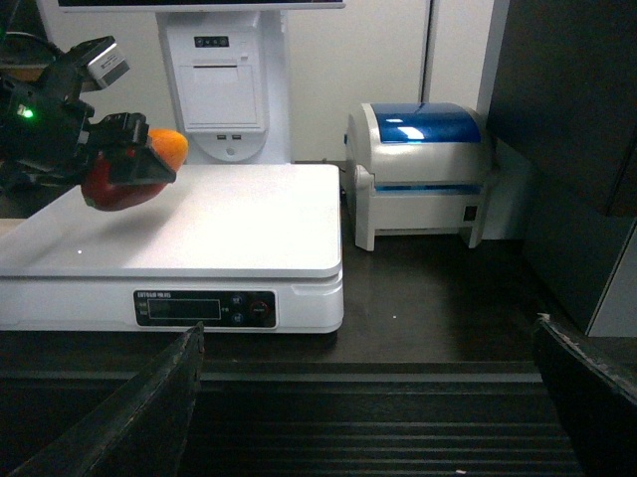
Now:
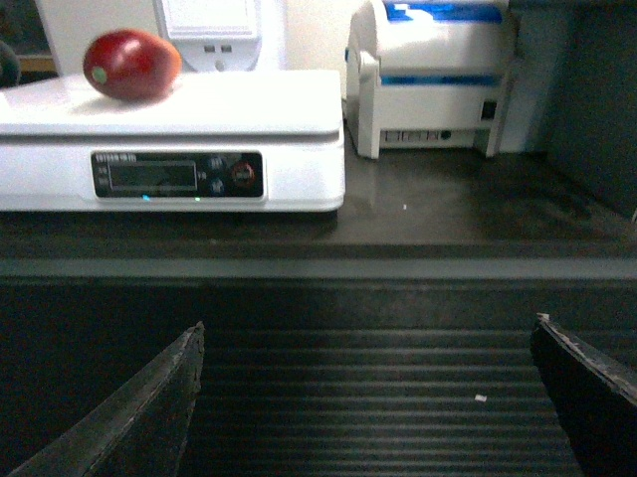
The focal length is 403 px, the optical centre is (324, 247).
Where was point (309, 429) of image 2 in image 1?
out of view
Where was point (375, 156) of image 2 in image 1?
[371, 249]
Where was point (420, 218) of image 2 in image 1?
[407, 329]
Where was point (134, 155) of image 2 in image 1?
[169, 293]
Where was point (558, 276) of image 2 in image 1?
[522, 384]
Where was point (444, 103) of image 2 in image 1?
[431, 208]
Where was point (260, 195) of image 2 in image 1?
[273, 325]
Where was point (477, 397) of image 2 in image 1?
[457, 470]
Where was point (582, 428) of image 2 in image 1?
on the gripper
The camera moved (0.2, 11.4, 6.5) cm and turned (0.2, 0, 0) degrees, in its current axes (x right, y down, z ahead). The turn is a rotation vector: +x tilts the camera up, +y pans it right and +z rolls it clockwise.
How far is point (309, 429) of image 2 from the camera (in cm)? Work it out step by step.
Same point in image 1: out of view, so can't triangulate
Estimated depth ≈ 41.3 cm
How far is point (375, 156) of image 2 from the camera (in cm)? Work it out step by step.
Same point in image 1: (371, 249)
Lens distortion: small
Corrected for the turn = (371, 249) rotated by (-0.2, 0, 0) degrees = (371, 250)
Disparity in y = 250 − 156 = 94 px
Pixels from centre = 250 − 247 = 3 px
Depth = (focal length × move down − pixels from centre × move ahead) / disparity = (403 × 11.4 − 3 × 6.5) / 94 = (4594.2 − 19.5) / 94 = 4574.7 / 94 = 48.7 cm
